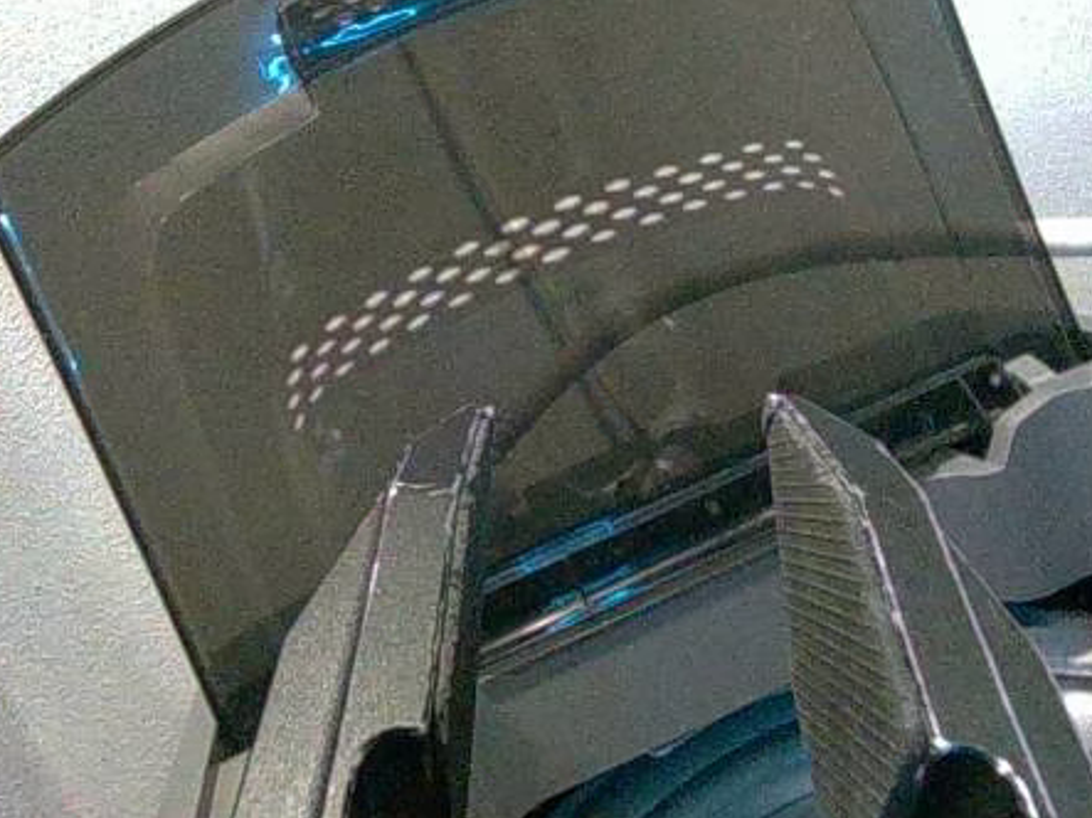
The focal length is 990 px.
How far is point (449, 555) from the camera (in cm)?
8.1
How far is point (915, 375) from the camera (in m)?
0.440
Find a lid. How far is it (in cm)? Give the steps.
Location: (607, 144)
Endpoints: (88, 428), (957, 30)
Span in the image = √((957 − 88)² + (428 − 30)²) = 956 px
Physical span ≈ 42.9 cm
Depth = focal length × physical span ÷ span in the image = 990 × 42.9 ÷ 956 = 44.4 cm
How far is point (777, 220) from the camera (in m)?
0.436
